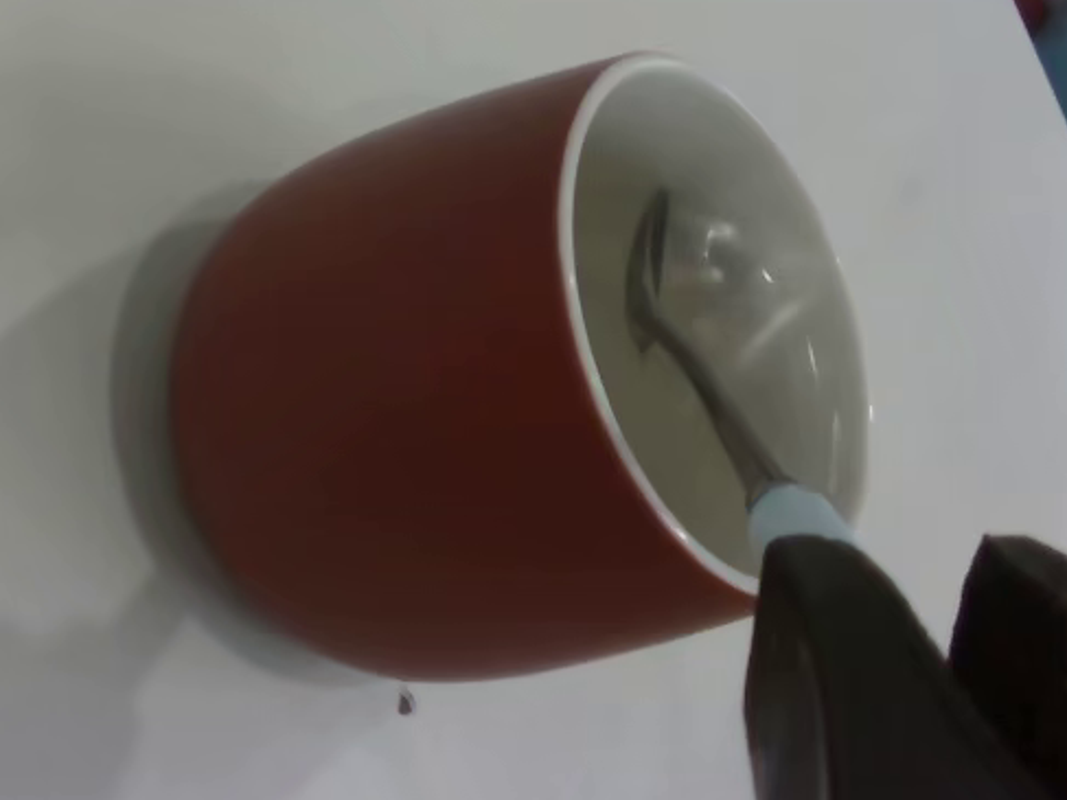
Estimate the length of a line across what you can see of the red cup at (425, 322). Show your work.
Actual size ≈ 8.7 cm
Endpoints: (388, 128), (495, 676)
Size in the image = √((495 - 388)² + (676 - 128)²) = 558 px
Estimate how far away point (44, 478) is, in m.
0.210
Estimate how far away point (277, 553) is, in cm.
20.4
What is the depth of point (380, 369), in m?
0.182
